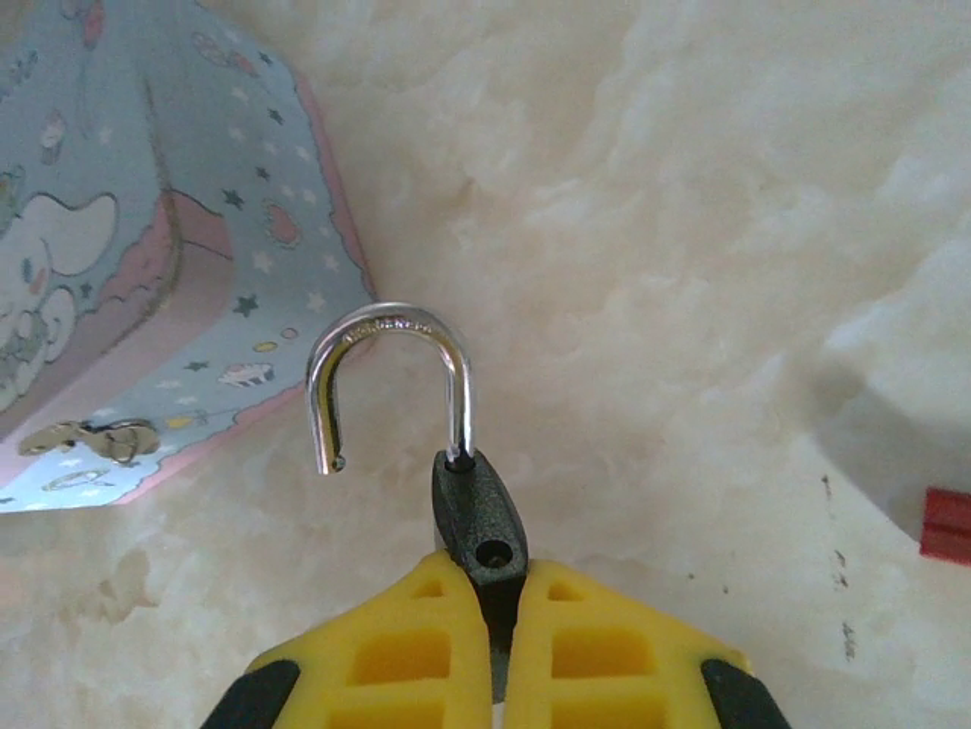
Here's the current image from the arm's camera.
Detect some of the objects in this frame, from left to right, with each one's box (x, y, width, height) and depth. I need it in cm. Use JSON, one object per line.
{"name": "light blue box", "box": [0, 0, 375, 512], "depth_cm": 13.8}
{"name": "red block", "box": [919, 488, 52, 78], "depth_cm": 11.3}

